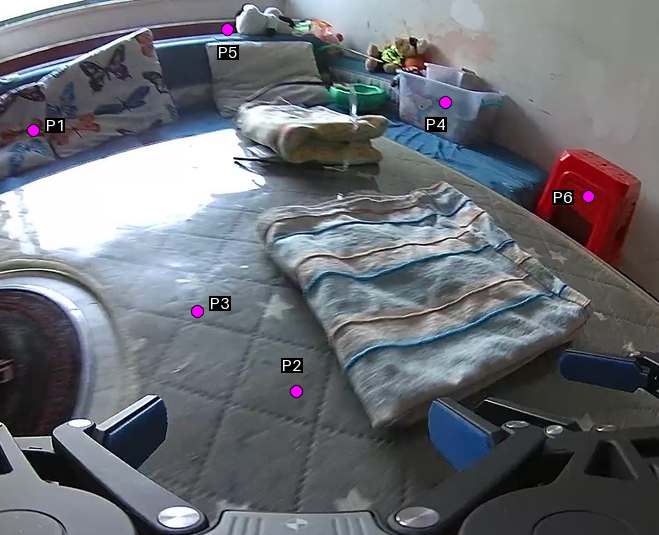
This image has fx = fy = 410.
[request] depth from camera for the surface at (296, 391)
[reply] around 224 millimetres
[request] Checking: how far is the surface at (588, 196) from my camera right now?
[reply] around 1196 millimetres
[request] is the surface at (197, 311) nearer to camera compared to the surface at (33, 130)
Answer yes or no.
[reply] yes
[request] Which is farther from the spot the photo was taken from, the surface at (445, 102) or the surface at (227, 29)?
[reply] the surface at (227, 29)
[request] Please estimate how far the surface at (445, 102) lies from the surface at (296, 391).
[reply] around 1704 millimetres
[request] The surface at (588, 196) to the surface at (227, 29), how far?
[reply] around 2159 millimetres
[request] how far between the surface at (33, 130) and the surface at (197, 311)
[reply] around 1711 millimetres
